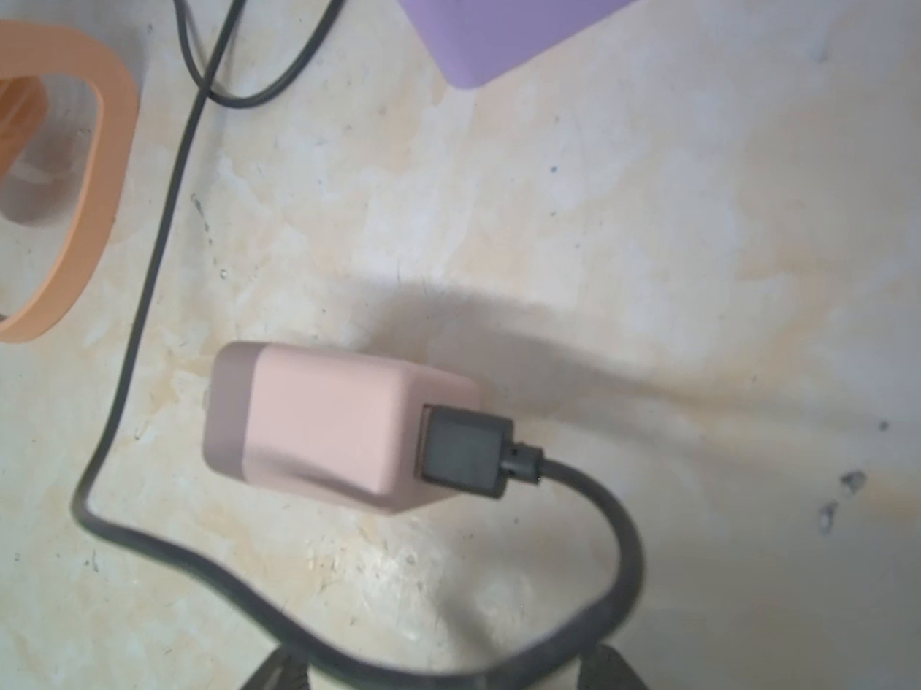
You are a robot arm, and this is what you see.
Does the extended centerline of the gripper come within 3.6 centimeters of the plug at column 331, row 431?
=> No
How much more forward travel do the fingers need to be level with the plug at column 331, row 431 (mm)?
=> 6 millimeters
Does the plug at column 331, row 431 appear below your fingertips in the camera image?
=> No
